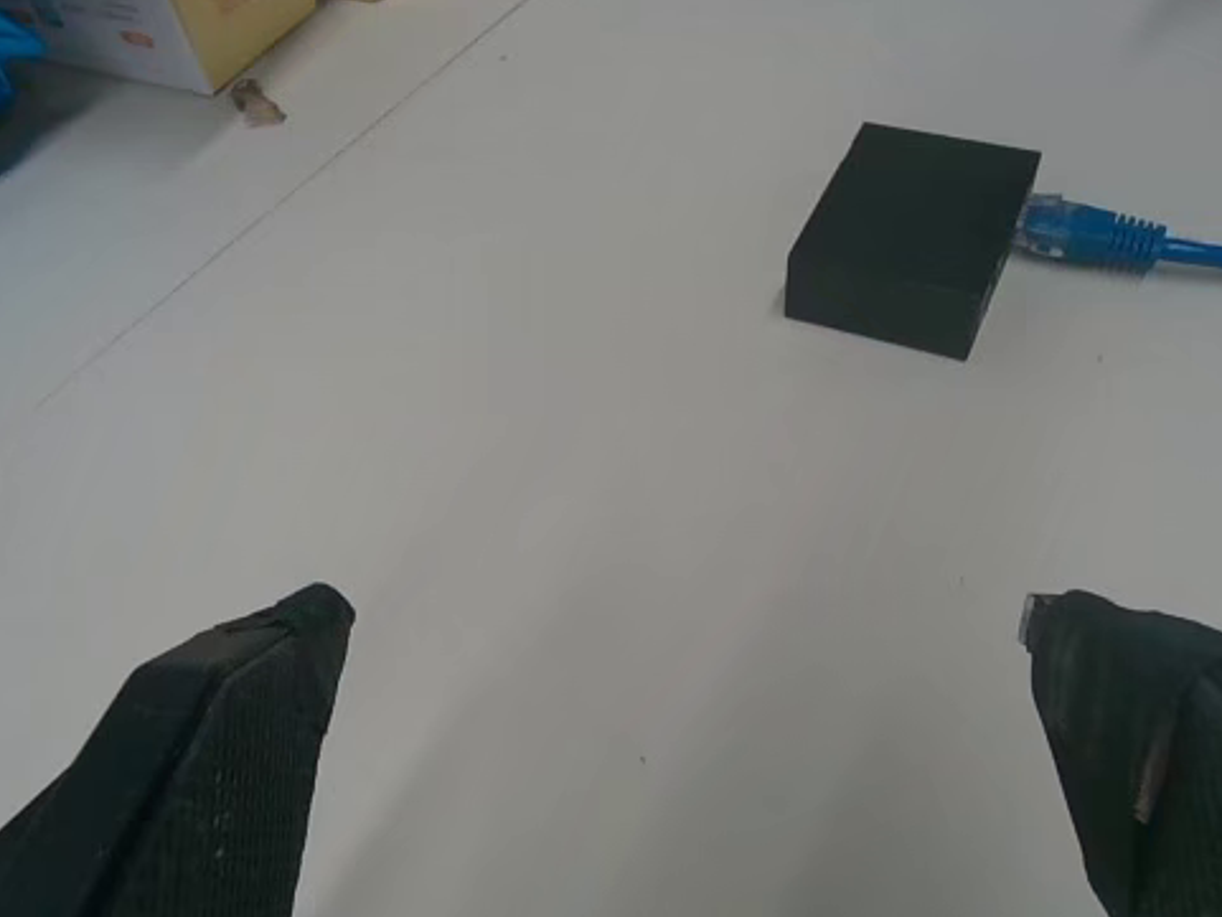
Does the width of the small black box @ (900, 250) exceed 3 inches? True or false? false
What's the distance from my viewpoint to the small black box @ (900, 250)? roughly 225 millimetres
